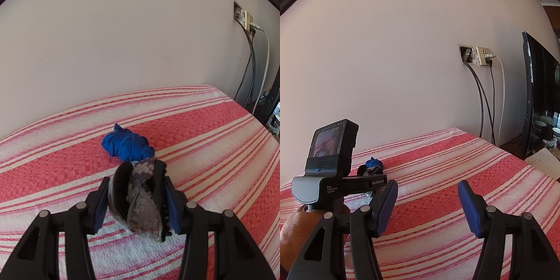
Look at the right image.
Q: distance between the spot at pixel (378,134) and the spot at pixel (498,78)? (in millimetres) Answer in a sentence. The spot at pixel (498,78) lies at a distance from the spot at pixel (378,134) of about 567 mm.
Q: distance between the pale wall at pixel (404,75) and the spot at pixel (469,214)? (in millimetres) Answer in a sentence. The spot at pixel (469,214) lies at a distance from the pale wall at pixel (404,75) of about 388 mm.
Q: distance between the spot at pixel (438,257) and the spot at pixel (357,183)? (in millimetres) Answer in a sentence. The spot at pixel (357,183) lies at a distance from the spot at pixel (438,257) of about 130 mm.
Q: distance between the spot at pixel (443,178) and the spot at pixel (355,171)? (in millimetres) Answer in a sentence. The spot at pixel (355,171) lies at a distance from the spot at pixel (443,178) of about 232 mm.
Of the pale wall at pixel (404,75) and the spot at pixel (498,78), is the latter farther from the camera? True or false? true
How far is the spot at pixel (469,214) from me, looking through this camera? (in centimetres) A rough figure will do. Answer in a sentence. The spot at pixel (469,214) lies at roughly 7 cm from the camera.
